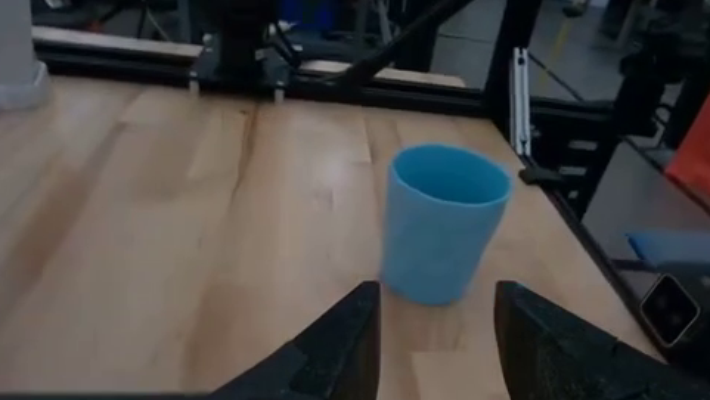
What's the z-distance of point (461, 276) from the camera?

I'd estimate 344 millimetres.

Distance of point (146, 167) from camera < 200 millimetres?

No

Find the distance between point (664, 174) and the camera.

About 2892 millimetres from the camera.

